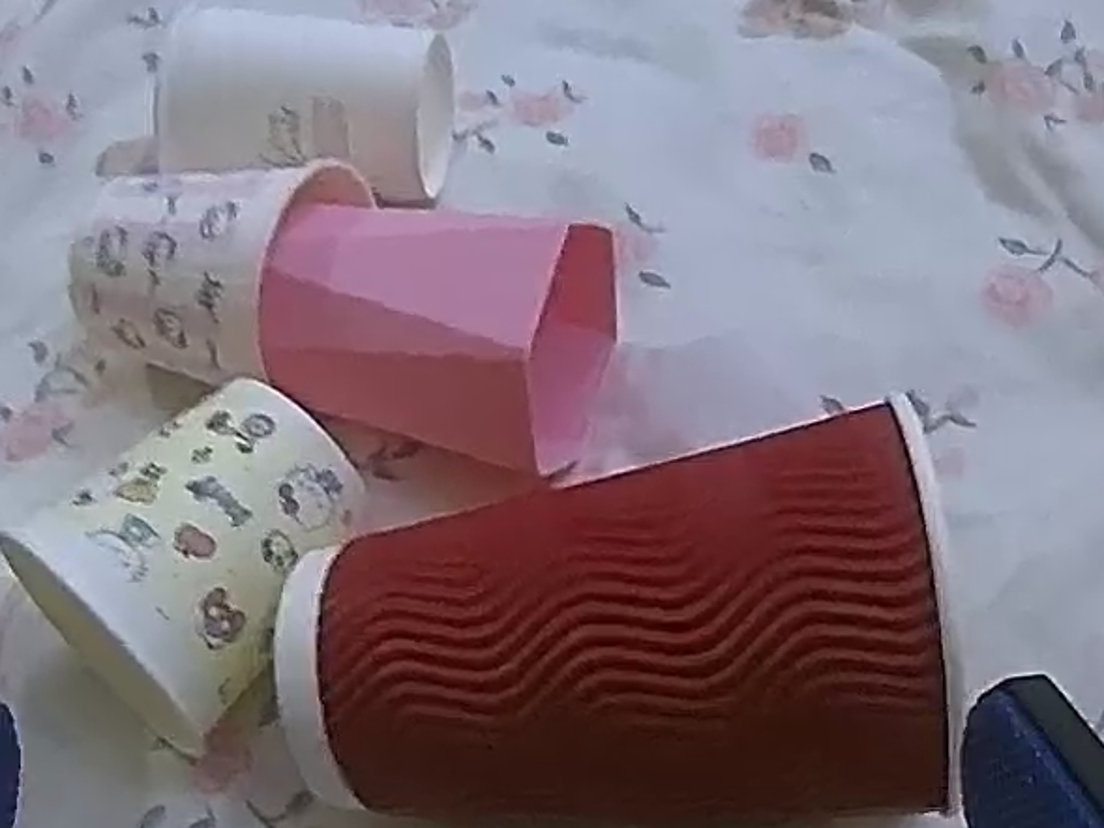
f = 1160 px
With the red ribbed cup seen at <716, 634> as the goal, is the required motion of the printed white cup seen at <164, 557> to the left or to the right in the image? right
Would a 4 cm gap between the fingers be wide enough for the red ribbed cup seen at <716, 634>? no
